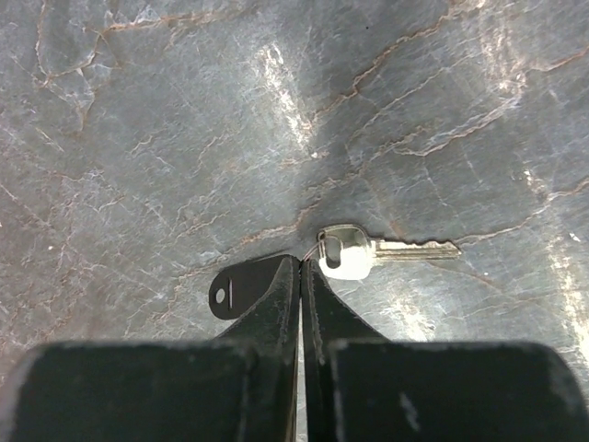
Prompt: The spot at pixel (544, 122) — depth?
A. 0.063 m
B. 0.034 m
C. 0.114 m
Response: C. 0.114 m

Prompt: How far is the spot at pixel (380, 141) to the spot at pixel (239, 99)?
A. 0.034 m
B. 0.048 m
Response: B. 0.048 m

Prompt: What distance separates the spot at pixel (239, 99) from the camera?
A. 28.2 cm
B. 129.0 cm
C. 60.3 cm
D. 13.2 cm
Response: D. 13.2 cm

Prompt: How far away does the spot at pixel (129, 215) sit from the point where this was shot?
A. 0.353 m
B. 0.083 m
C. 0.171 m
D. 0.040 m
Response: C. 0.171 m

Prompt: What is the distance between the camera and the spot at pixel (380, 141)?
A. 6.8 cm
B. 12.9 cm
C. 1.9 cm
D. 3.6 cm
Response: B. 12.9 cm

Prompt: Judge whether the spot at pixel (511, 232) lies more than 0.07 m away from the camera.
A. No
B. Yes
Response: B. Yes

